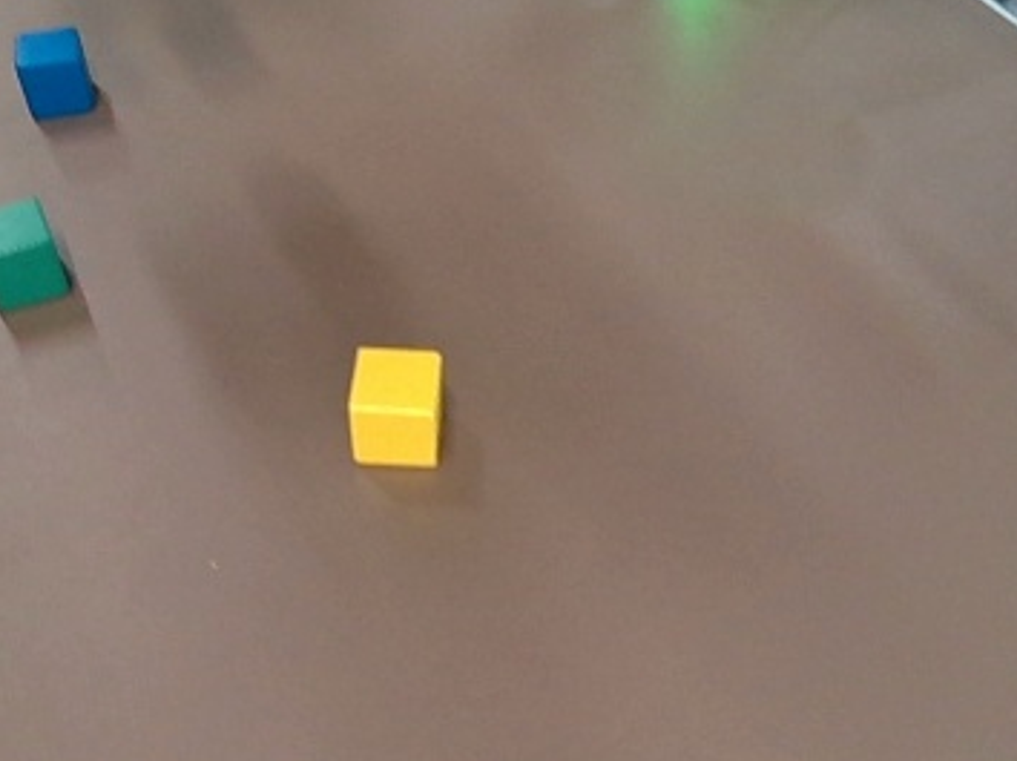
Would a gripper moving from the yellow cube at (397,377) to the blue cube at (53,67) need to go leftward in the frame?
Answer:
yes
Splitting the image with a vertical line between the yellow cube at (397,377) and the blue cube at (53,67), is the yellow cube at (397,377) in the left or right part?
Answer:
right
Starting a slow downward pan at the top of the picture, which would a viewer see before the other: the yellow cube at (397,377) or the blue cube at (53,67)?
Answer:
the blue cube
